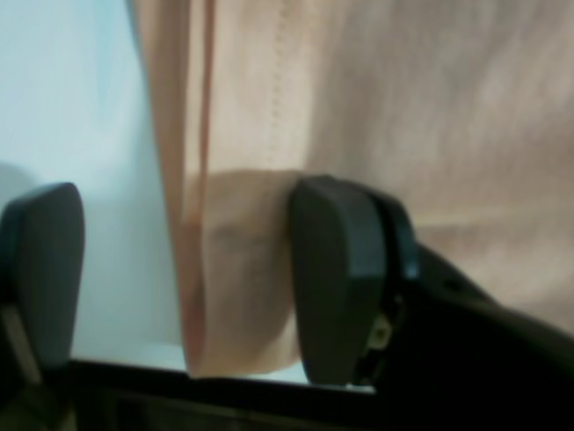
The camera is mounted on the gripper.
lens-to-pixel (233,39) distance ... 0.11 m
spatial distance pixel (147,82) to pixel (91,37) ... 0.02 m
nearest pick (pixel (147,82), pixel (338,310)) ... Pixel (338,310)
